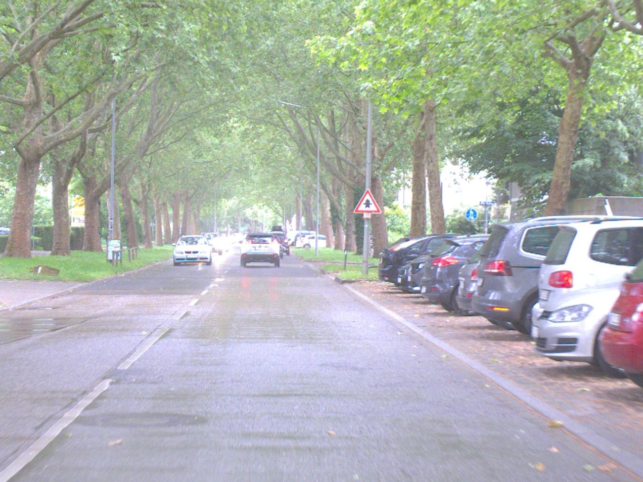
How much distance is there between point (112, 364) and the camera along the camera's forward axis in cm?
2017

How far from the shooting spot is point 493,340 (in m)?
25.0

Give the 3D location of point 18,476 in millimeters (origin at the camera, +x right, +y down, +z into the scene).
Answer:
(-1966, 1517, 10972)

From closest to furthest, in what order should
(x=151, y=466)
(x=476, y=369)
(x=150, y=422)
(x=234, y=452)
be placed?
(x=151, y=466) < (x=234, y=452) < (x=150, y=422) < (x=476, y=369)

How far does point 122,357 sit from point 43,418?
22.6 ft

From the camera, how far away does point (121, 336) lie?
25.7 m

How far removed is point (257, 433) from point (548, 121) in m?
50.9

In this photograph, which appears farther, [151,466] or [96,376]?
[96,376]

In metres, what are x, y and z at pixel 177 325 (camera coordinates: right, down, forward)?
(-2.45, 1.42, 28.79)

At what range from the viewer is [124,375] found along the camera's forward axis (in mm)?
18556

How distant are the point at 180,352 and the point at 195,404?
268 inches

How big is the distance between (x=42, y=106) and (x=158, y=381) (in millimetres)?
49057

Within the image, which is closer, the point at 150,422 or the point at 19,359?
the point at 150,422

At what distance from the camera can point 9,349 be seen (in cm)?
2310

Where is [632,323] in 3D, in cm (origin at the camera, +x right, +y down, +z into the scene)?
(282, 74, 1542)

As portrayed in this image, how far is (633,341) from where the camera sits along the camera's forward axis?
15.0 metres

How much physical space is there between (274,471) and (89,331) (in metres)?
16.6

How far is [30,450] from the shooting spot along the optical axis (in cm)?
1249

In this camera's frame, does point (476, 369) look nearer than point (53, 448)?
No

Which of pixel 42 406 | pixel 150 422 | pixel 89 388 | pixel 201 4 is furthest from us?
pixel 201 4

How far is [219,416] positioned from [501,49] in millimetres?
21534

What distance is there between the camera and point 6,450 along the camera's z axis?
40.3 feet

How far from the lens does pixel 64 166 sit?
79.3m
